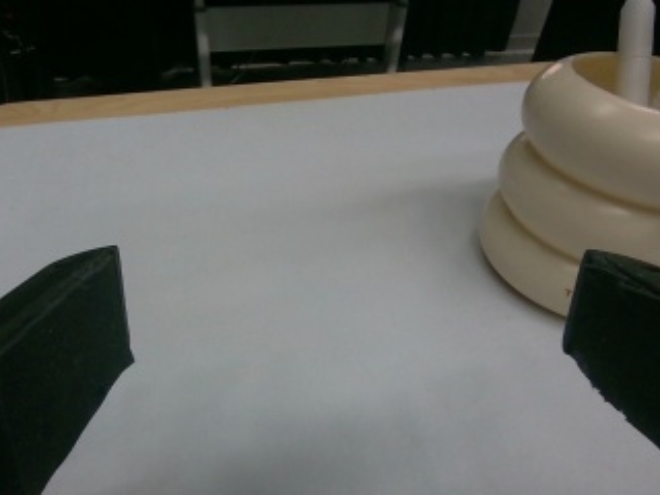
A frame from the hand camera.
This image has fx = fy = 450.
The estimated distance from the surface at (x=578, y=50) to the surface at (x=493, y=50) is 140 centimeters.
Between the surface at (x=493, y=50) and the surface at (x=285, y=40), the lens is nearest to the surface at (x=285, y=40).
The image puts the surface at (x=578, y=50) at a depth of 130 centimeters.
